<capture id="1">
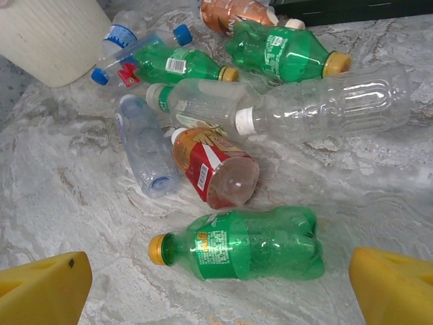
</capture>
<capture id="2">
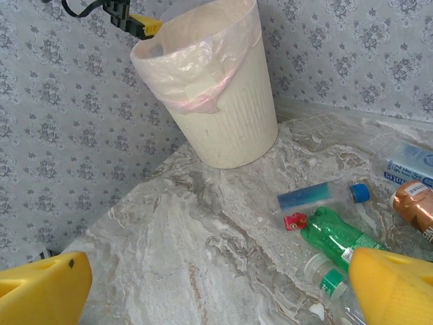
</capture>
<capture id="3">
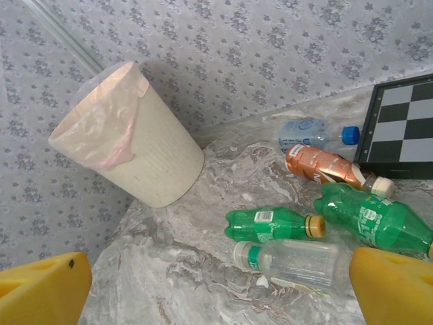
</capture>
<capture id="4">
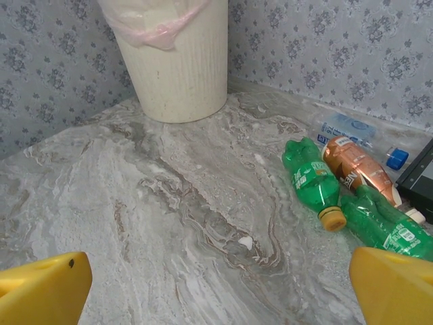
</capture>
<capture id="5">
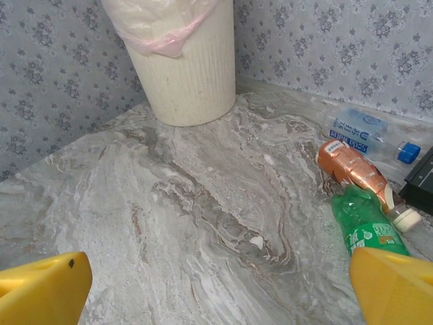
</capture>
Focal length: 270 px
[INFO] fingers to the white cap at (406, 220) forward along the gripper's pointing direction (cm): 20.9
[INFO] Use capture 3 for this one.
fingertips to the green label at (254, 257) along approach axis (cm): 22.1
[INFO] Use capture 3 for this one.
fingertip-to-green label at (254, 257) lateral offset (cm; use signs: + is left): -5.3
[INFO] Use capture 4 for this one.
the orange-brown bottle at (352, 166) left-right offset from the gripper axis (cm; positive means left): -20.1
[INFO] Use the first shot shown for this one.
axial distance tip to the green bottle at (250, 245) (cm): 9.2
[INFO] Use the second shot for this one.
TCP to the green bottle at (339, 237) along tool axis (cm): 21.5
